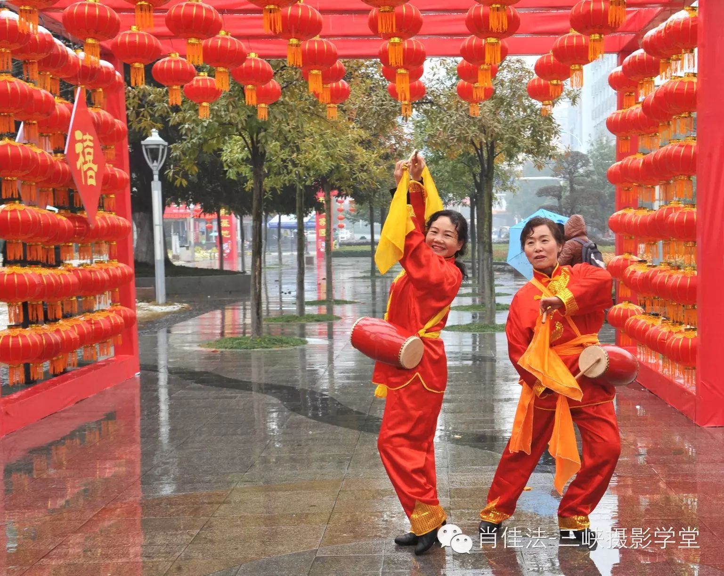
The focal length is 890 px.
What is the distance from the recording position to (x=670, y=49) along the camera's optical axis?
7.55m

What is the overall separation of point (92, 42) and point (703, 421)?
5.90 meters

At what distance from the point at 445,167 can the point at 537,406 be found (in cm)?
1846

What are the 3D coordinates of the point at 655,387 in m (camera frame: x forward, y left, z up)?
(8.82, -2.90, -0.99)

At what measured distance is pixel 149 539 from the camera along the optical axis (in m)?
4.86

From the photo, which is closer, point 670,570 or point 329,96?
point 670,570

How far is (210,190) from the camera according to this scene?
27.2 m

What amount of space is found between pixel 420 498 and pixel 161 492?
206 centimetres

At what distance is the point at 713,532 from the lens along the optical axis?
4.71 meters

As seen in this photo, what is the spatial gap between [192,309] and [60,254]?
1234cm

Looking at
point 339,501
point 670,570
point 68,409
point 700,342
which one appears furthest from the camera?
point 68,409

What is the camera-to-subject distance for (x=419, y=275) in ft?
14.5

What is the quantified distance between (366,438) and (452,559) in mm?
2811

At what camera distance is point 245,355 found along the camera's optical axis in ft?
41.0

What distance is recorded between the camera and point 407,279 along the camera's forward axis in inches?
183

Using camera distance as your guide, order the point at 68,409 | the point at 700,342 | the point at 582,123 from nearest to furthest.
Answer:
1. the point at 700,342
2. the point at 68,409
3. the point at 582,123

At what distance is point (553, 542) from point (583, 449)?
0.53 meters

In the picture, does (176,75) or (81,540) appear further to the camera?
(176,75)

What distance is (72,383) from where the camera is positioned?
8.92 m

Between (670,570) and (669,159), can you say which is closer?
(670,570)

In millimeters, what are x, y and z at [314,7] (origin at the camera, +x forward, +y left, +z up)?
(8148, 435, 2563)

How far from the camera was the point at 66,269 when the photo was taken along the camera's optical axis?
888 centimetres

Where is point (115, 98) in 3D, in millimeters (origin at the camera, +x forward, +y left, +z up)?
(10328, 2861, 2200)
